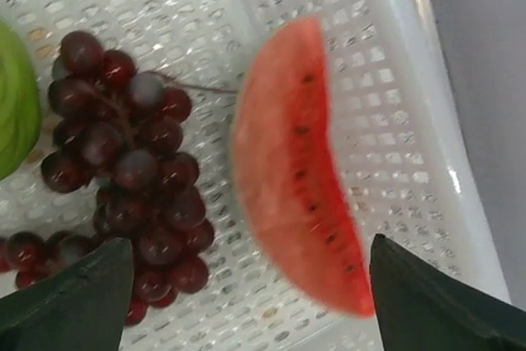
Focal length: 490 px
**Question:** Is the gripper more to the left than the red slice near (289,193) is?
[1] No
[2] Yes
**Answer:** 2

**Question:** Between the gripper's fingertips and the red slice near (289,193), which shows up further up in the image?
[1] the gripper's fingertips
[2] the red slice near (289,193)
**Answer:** 2

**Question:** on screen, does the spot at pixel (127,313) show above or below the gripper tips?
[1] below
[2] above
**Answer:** 1

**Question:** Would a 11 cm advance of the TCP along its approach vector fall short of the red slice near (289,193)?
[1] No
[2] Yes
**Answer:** 1

